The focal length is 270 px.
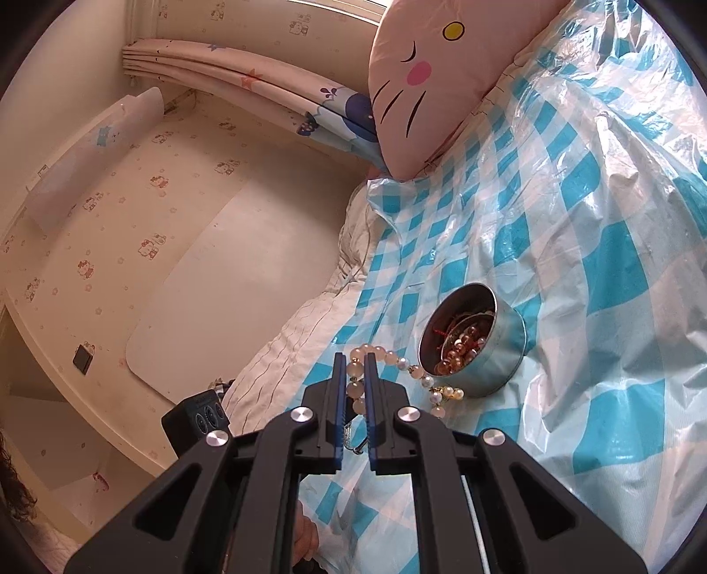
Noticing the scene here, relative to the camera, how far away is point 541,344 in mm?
175

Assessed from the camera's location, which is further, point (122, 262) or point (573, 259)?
point (122, 262)

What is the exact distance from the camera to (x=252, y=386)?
60.3 cm

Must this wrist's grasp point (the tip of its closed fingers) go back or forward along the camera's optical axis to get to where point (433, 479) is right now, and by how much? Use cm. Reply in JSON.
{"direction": "back", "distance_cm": 7.9}

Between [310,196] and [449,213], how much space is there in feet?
2.627

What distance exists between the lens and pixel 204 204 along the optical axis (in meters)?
0.992

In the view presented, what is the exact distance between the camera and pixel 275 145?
125.0cm

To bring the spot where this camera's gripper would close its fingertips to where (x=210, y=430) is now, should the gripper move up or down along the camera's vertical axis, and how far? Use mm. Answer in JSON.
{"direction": "down", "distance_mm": 71}

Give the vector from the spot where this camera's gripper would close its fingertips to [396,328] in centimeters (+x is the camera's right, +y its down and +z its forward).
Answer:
(6.9, 1.9, 33.4)

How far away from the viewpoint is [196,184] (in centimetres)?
100.8

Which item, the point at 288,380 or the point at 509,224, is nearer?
the point at 509,224

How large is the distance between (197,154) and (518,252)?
4.679ft

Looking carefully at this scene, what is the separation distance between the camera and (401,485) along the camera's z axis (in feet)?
0.664

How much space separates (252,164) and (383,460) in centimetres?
138.6

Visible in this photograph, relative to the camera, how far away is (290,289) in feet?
3.270

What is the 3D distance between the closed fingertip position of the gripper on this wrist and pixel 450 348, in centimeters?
15.2

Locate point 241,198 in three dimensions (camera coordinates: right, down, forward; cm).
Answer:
(-49.6, -42.8, 106.5)

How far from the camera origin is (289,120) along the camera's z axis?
0.932m

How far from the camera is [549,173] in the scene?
231mm

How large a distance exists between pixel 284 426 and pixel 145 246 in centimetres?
114.6

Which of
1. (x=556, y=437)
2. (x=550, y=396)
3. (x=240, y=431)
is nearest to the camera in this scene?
(x=556, y=437)

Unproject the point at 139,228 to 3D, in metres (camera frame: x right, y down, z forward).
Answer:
(-0.900, -0.286, 0.844)

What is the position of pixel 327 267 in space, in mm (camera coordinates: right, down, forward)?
(-111, -114, 1077)

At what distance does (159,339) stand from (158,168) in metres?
0.847

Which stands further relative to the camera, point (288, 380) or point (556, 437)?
point (288, 380)

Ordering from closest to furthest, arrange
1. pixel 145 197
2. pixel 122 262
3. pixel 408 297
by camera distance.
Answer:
pixel 408 297
pixel 122 262
pixel 145 197

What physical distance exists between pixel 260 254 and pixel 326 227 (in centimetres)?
31.7
